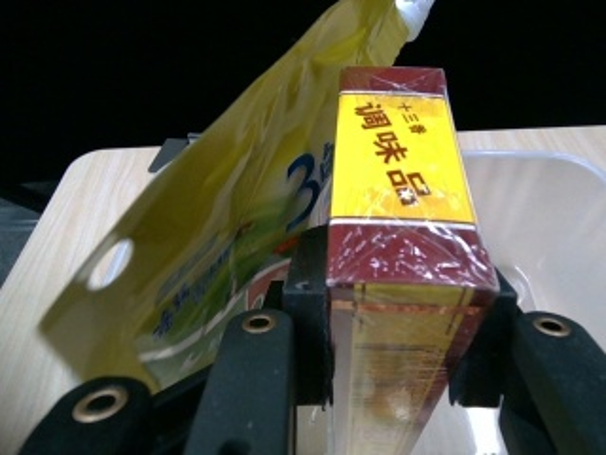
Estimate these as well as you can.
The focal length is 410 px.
proximity winner the spot at 379,97 vs the spot at 461,114 - The spot at 379,97
the spot at 529,385 distance from viewpoint - 6.0 cm
depth reading for the spot at 99,54 - 85.3 cm
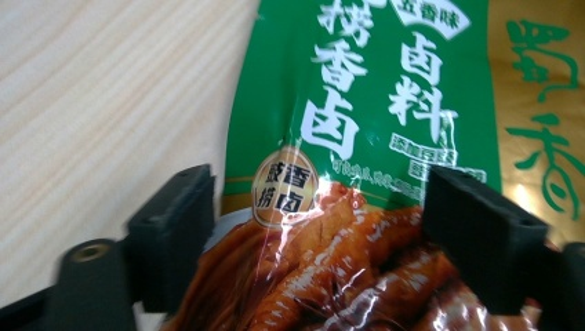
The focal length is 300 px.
proximity winner the spot at 313,31 vs the spot at 318,291 - The spot at 318,291
the spot at 124,213 distance from viewpoint - 10.5 cm
depth reading for the spot at 43,247 - 10.0 cm
